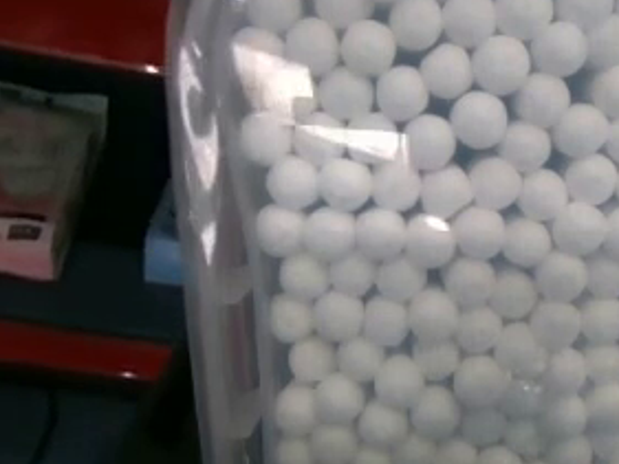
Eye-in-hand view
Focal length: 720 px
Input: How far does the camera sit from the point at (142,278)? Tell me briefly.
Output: The point at (142,278) appears at a camera distance of 73.6cm.
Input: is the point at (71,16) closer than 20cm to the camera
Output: no
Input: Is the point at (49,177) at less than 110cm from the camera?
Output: yes
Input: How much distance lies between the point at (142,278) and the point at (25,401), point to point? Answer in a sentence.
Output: From the point at (142,278) to the point at (25,401) it is 42.8cm.
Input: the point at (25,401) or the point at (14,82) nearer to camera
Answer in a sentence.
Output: Between the point at (25,401) and the point at (14,82), the lens is nearest to the point at (14,82).
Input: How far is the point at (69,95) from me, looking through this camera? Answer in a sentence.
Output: As far as I can tell, the point at (69,95) is 82.5cm from the camera.
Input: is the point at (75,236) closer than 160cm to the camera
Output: yes
